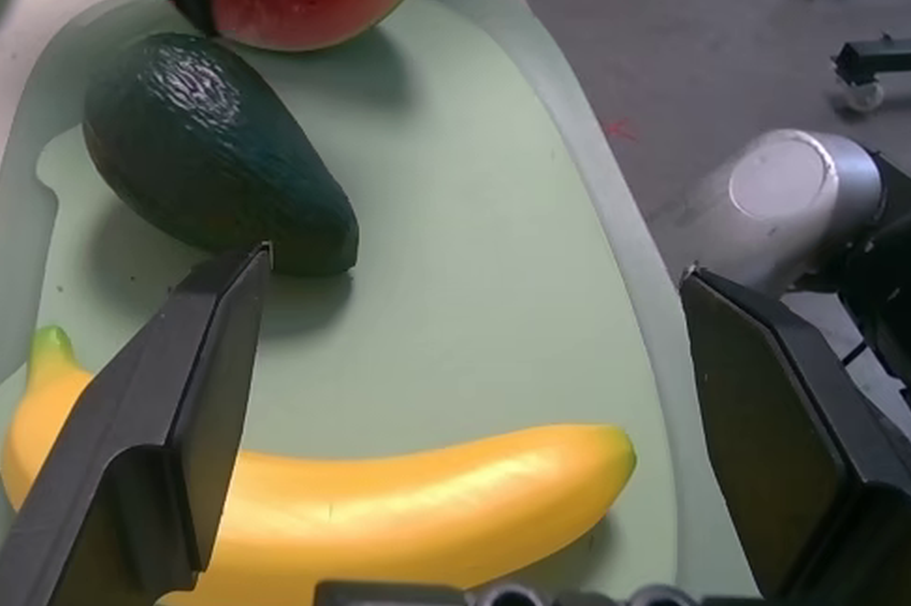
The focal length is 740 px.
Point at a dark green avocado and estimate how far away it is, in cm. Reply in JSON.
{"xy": [187, 135], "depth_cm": 20.8}
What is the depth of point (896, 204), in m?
0.432
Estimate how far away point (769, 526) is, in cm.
9.3
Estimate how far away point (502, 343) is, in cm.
22.4
